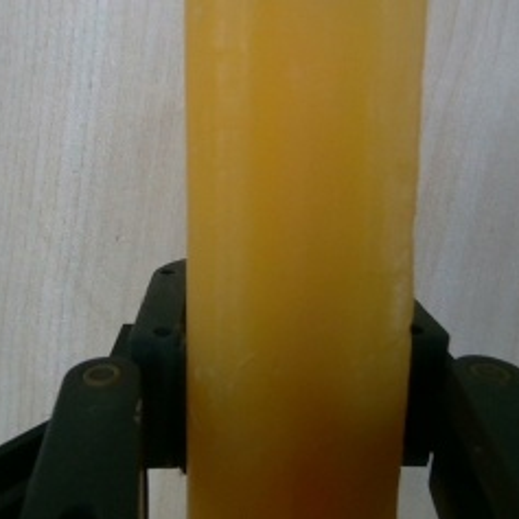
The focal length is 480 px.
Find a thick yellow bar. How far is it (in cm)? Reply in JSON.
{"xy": [303, 66], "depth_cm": 5.9}
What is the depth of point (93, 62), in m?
0.13
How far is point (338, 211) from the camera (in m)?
0.06
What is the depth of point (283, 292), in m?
0.06
